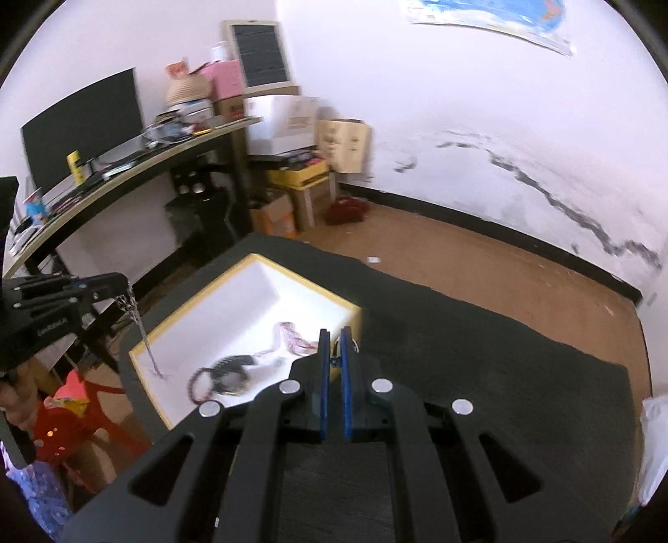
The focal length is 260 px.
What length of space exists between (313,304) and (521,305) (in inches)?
42.88

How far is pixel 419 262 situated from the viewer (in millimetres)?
1265

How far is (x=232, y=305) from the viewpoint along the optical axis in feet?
1.550

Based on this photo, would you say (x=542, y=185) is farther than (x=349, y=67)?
No

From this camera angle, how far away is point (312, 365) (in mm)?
94

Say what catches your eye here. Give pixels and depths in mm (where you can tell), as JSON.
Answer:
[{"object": "black monitor", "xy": [84, 125]}, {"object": "silver metal chain", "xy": [138, 322]}, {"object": "open yellow-rimmed white box", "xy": [259, 301], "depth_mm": 522}, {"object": "long desk", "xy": [125, 176], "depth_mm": 534}, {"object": "pink beaded strand", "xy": [292, 336]}, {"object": "dark beaded bracelet", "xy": [226, 370]}]

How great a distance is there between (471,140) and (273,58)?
1359mm

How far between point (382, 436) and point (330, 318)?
359 mm

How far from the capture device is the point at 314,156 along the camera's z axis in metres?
1.368

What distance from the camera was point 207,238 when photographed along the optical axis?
1092mm

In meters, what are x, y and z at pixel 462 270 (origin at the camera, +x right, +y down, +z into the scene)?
(0.649, -0.019, 1.197)

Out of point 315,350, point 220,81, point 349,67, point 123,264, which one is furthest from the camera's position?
point 349,67

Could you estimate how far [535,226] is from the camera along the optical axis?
1.152 meters

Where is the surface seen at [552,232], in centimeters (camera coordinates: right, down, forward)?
(128.2, -24.7, 109.0)

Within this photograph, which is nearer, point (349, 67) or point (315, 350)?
point (315, 350)

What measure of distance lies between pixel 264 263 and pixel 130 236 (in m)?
1.122

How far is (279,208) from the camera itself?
1.284 meters

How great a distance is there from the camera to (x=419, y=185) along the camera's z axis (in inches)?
58.27
